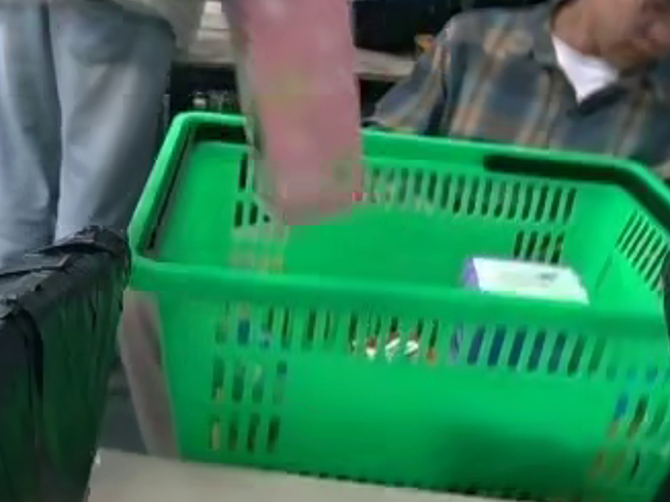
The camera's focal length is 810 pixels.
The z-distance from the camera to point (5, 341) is 7.0 centimeters.
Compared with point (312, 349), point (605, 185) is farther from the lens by 23.3 centimeters.
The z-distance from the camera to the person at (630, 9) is 93.7 centimeters.
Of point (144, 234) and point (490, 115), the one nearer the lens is point (144, 234).
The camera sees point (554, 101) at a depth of 105.0 centimeters.
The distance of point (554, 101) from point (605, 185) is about 35.3 centimeters.
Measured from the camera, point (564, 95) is 104.3 centimeters away.
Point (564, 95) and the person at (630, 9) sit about 14.2 centimeters from each other.
